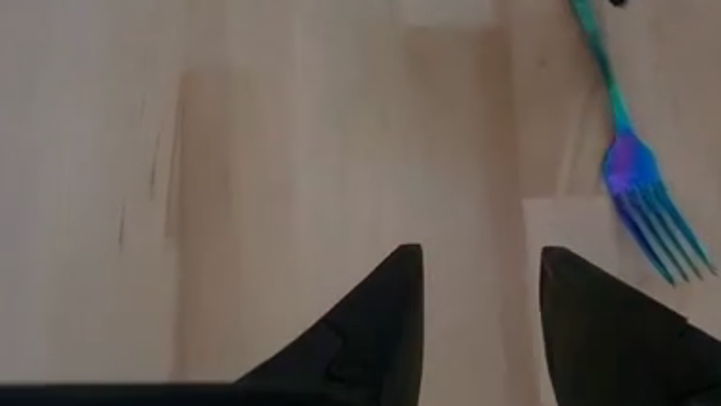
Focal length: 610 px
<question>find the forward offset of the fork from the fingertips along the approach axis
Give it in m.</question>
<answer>0.144 metres</answer>
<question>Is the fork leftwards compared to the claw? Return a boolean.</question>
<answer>False</answer>
